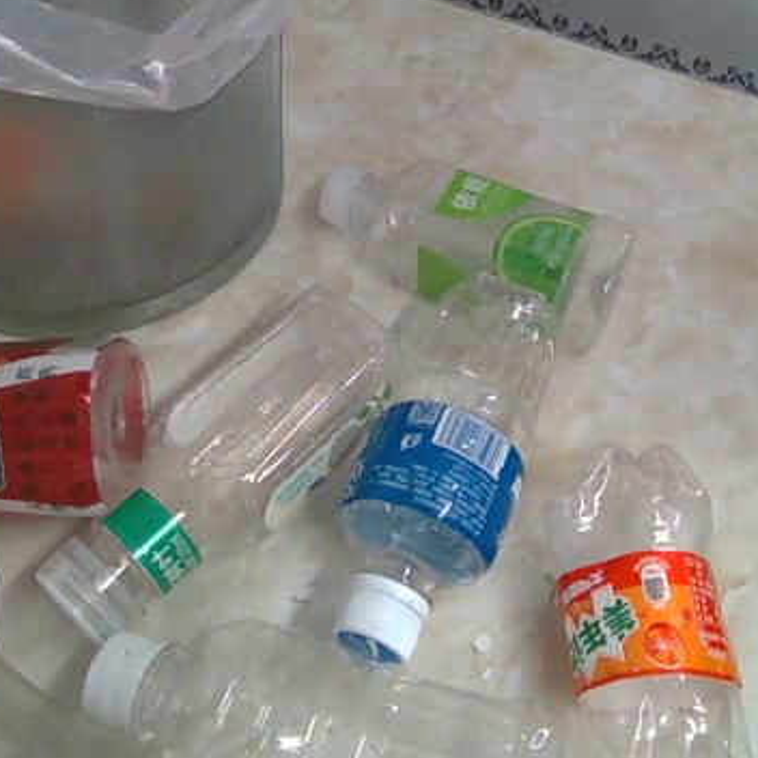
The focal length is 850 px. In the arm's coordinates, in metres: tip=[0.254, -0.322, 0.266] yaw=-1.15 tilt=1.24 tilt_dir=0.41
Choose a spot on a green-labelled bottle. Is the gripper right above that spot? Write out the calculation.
Green-labelled bottle: pixel (515, 248)
Going straight down, the gripper lands: below the picture
Error right in the picture: about 0.056 m
Error up in the picture: about 0.249 m
Picture right, in the arm's axes = (cos(yaw), sin(yaw)) = (cos(-1.15), sin(-1.15)) = (0.408, -0.913)
Picture up, in the arm's axes = (-sin(yaw), cos(yaw)) = (0.913, 0.408)
Move = error right * picture right + error up * picture up = 0.056 * (0.408, -0.913) + 0.249 * (0.913, 0.408) = (0.250, 0.050) m
Goal = tip + move = (0.254, -0.322) + (0.250, 0.050) = (0.504, -0.272) m
Distance to move = sqrt(0.250^2 + 0.050^2) = 0.255 m
Lined up (within 0.02 m)? 0.255 >= 0.02, so no
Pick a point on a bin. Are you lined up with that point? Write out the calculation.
Bin: pixel (11, 173)
Going straight down, the gripper lands: below the picture
Error right in the picture: about -0.155 m
Error up in the picture: about 0.221 m
Picture right, in the arm's axes = (cos(yaw), sin(yaw)) = (cos(-1.15), sin(-1.15)) = (0.408, -0.913)
Picture up, in the arm's axes = (-sin(yaw), cos(yaw)) = (0.913, 0.408)
Move = error right * picture right + error up * picture up = -0.155 * (0.408, -0.913) + 0.221 * (0.913, 0.408) = (0.139, 0.232) m
Goal = tip + move = (0.254, -0.322) + (0.139, 0.232) = (0.393, -0.090) m
Distance to move = sqrt(0.139^2 + 0.232^2) = 0.270 m
Lined up (within 0.02 m)? 0.270 >= 0.02, so no
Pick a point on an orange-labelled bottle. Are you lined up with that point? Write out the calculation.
Orange-labelled bottle: pixel (644, 621)
Going straight down, the gripper lands: below the picture
Error right in the picture: about 0.087 m
Error up in the picture: about 0.075 m
Picture right, in the arm's axes = (cos(yaw), sin(yaw)) = (cos(-1.15), sin(-1.15)) = (0.408, -0.913)
Picture up, in the arm's axes = (-sin(yaw), cos(yaw)) = (0.913, 0.408)
Move = error right * picture right + error up * picture up = 0.087 * (0.408, -0.913) + 0.075 * (0.913, 0.408) = (0.104, -0.049) m
Goal = tip + move = (0.254, -0.322) + (0.104, -0.049) = (0.358, -0.371) m
Distance to move = sqrt(0.104^2 + (-0.049)^2) = 0.115 m
Lined up (within 0.02 m)? 0.115 >= 0.02, so no
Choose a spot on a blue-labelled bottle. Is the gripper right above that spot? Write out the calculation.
Blue-labelled bottle: pixel (429, 487)
Going straight down, the gripper lands: below the picture
Error right in the picture: about 0.014 m
Error up in the picture: about 0.120 m
Picture right, in the arm's axes = (cos(yaw), sin(yaw)) = (cos(-1.15), sin(-1.15)) = (0.408, -0.913)
Picture up, in the arm's axes = (-sin(yaw), cos(yaw)) = (0.913, 0.408)
Move = error right * picture right + error up * picture up = 0.014 * (0.408, -0.913) + 0.120 * (0.913, 0.408) = (0.115, 0.036) m
Goal = tip + move = (0.254, -0.322) + (0.115, 0.036) = (0.369, -0.286) m
Distance to move = sqrt(0.115^2 + 0.036^2) = 0.121 m
Lined up (within 0.02 m)? 0.121 >= 0.02, so no
